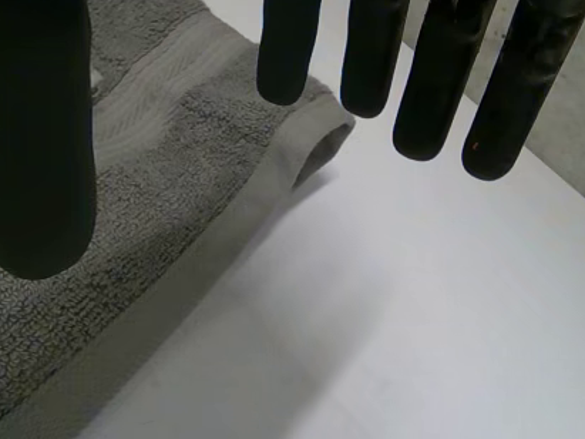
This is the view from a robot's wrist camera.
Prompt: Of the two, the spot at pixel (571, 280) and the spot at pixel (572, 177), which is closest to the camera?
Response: the spot at pixel (571, 280)

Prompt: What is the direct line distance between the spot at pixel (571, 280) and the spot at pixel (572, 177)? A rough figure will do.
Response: about 195 millimetres

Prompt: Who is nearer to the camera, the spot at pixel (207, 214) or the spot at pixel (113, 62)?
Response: the spot at pixel (207, 214)

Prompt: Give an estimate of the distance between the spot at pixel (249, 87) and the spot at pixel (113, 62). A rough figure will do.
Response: about 67 millimetres

